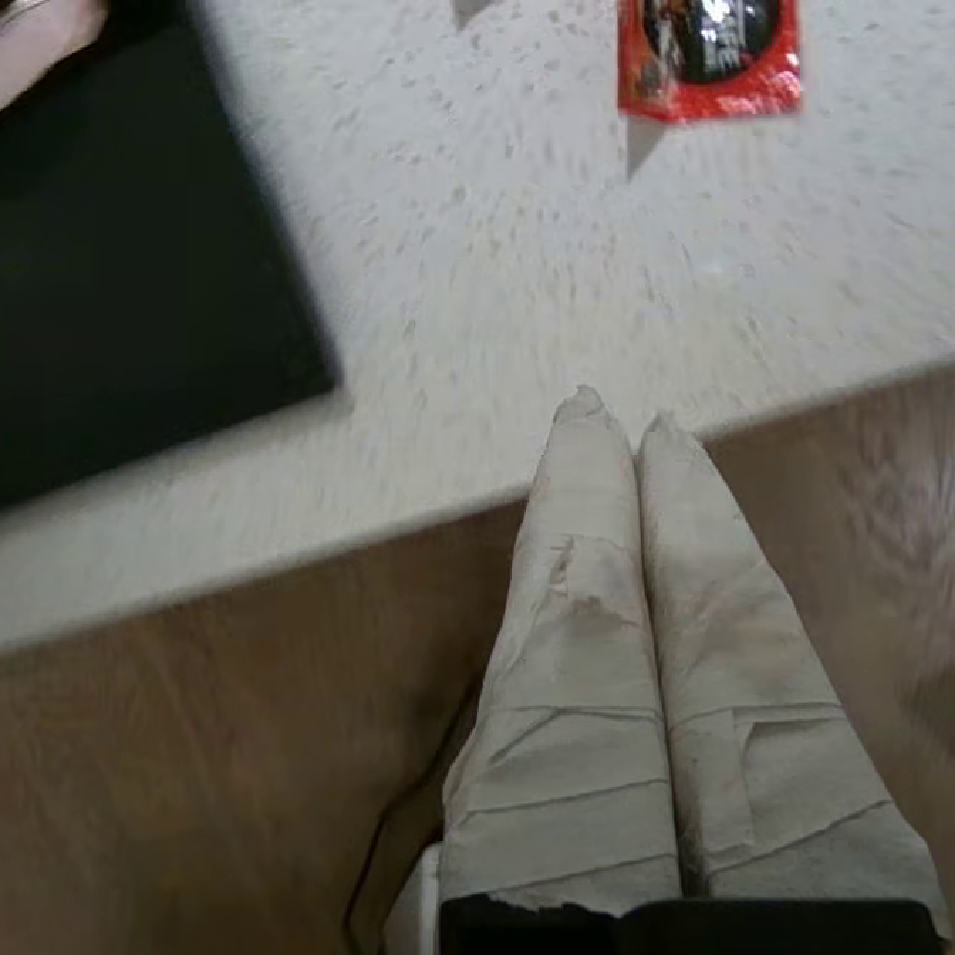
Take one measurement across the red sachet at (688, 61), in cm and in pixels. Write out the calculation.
Real size ≈ 5.4 cm
Opposite edges: (620, 61), (799, 61)
Size in pixels = 799 − 620 = 179 px
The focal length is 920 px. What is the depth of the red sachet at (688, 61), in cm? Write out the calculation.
Depth = focal length × real size / size in pixels = 920 × 5.4 / 179 = 27.8 cm
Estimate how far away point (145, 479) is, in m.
0.346
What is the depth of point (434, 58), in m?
0.297
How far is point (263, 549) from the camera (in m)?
0.343
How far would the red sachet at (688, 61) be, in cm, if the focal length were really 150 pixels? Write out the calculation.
Depth = focal length × real size / size in pixels = 150 × 5.4 / 179 = 4.5 cm
